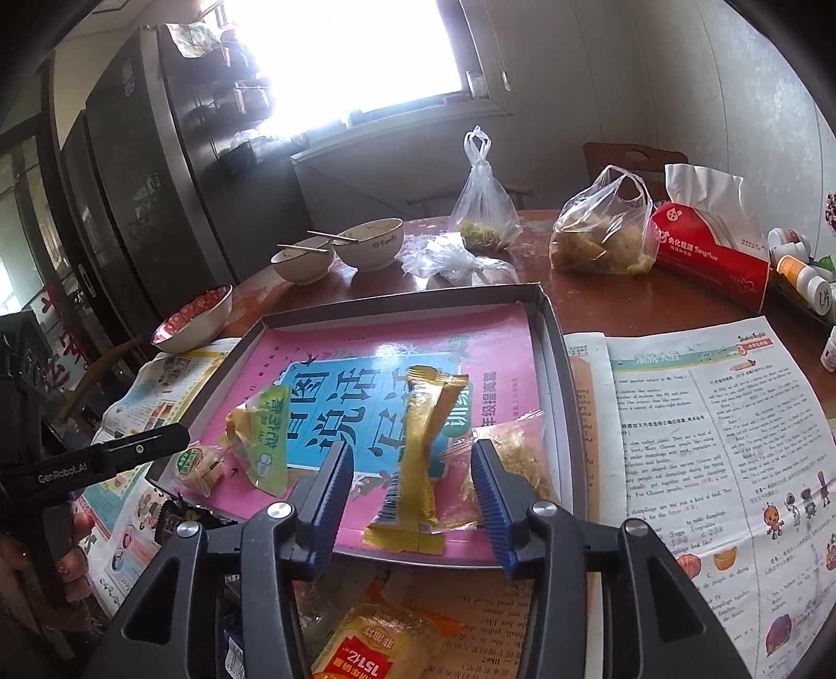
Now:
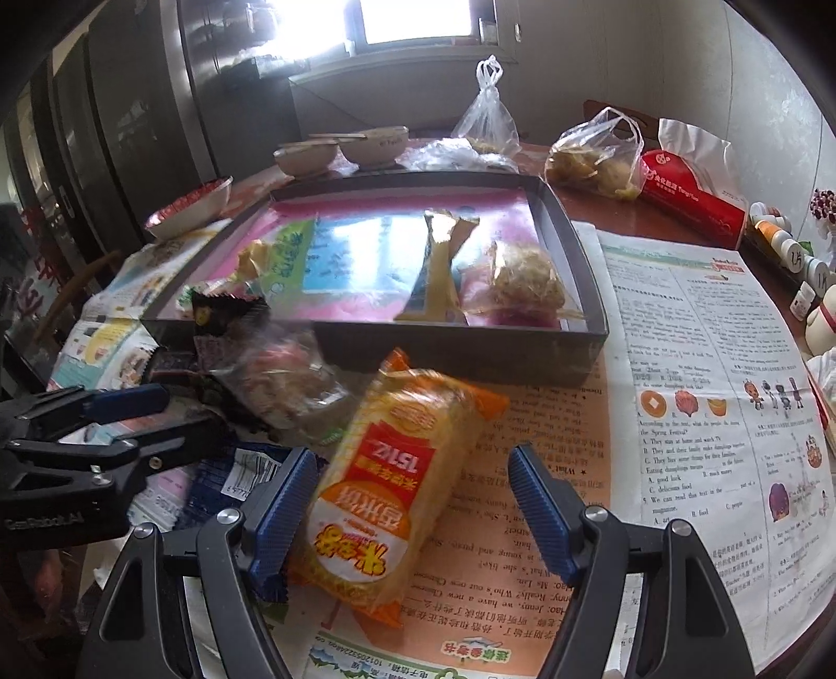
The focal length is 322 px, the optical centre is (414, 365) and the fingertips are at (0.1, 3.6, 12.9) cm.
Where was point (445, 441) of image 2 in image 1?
[403, 657]
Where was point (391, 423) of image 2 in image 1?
[361, 639]
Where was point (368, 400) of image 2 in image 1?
[344, 622]
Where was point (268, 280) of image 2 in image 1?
[256, 450]
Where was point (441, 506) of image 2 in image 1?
out of view
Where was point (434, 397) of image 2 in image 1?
[396, 624]
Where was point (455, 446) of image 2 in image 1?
[415, 658]
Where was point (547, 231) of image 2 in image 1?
[548, 361]
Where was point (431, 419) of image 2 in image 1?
[391, 641]
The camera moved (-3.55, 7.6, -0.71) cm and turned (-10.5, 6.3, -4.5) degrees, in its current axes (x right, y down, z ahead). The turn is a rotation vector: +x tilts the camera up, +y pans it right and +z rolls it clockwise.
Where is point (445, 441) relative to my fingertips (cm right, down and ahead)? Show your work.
Match in image 1: (403, 657)
Lens distortion: too large to triangulate
Estimated depth ≈ 12.2 cm
Right of the camera = (x - centre x) · depth / focal length = (445 - 414) · 12.2 / 322 = 1.2 cm
Down from the camera = (y - centre y) · depth / focal length = (441 - 365) · 12.2 / 322 = 2.9 cm
Offset = (right, down, depth) - fingertips = (1.2, 2.9, 12.2) - (0.1, 3.6, 12.9) = (1.1, -0.7, -0.7) cm
Between the fingers? yes
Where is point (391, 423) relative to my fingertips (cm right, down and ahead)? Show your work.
Match in image 1: (361, 639)
Lens distortion: too large to triangulate
Estimated depth ≈ 12.6 cm
Right of the camera = (x - centre x) · depth / focal length = (391 - 414) · 12.6 / 322 = -0.9 cm
Down from the camera = (y - centre y) · depth / focal length = (423 - 365) · 12.6 / 322 = 2.3 cm
Offset = (right, down, depth) - fingertips = (-0.9, 2.3, 12.6) - (0.1, 3.6, 12.9) = (-1.0, -1.3, -0.3) cm
Between the fingers? maybe
